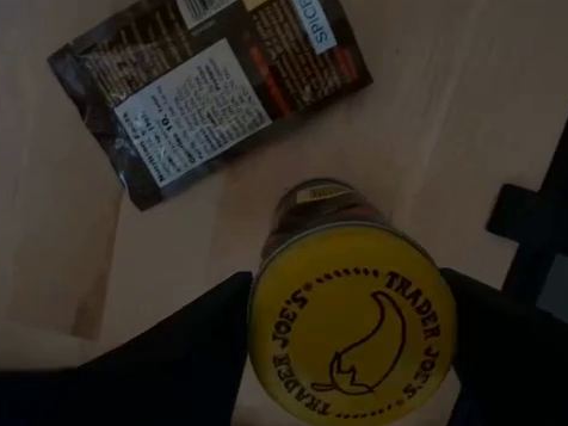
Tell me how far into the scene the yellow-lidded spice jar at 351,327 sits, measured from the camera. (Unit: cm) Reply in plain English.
The yellow-lidded spice jar at 351,327 lies at roughly 8.5 centimetres from the camera.
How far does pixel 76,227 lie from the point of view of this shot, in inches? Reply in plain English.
In this image, the depth of pixel 76,227 is roughly 7.8 inches.
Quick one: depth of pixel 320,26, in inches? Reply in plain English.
Along the camera's viewing axis, pixel 320,26 is 6.2 inches out.
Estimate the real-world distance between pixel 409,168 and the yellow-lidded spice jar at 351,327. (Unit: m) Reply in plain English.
Pixel 409,168 and the yellow-lidded spice jar at 351,327 are 0.119 metres apart.
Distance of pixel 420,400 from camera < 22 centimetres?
yes
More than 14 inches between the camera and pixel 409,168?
no
